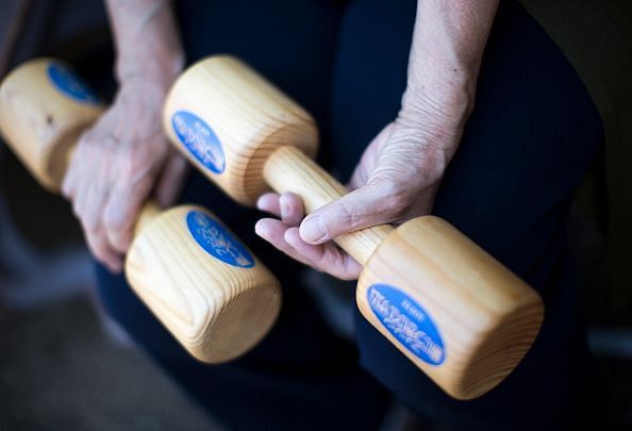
the wooden dumbbell handle @ (318, 196) camera distance: 72 cm
closer to camera (the spot at pixel (297, 60) vs the wooden dumbbell end @ (448, 305)): the wooden dumbbell end @ (448, 305)
the blue oval label @ (406, 322) observed depth: 64 cm
deeper of the spot at pixel (65, 84) and the spot at pixel (460, 14): the spot at pixel (65, 84)
the spot at pixel (528, 198) depth (from camera): 73 cm
